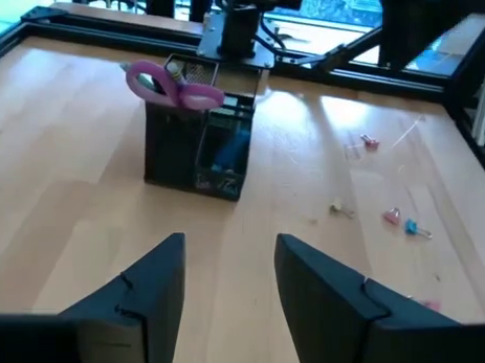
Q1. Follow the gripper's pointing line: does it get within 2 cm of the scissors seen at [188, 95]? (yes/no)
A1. No.

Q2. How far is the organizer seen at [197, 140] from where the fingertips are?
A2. From the fingertips, the distance to the organizer seen at [197, 140] comes to 0.223 m.

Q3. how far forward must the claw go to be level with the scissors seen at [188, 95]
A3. Ignoring sideways offset, the scissors seen at [188, 95] is ahead of the fingertips along the gripper's pointing direction by 0.179 m.

